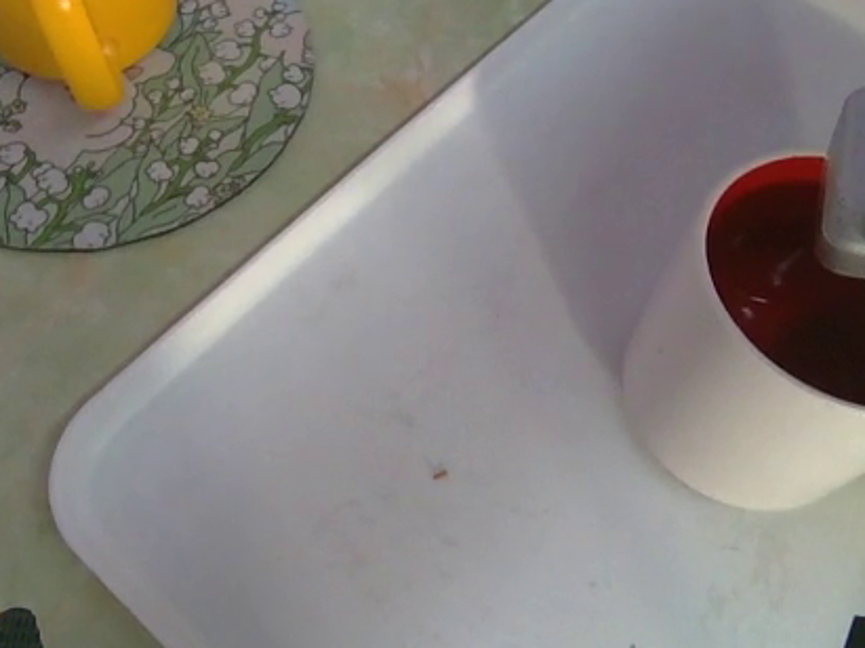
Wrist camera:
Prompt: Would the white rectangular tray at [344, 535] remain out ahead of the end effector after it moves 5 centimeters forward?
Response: yes

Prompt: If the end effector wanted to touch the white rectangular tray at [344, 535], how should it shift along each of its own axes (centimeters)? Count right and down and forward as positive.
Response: (-3.0, 10.7, 12.9)

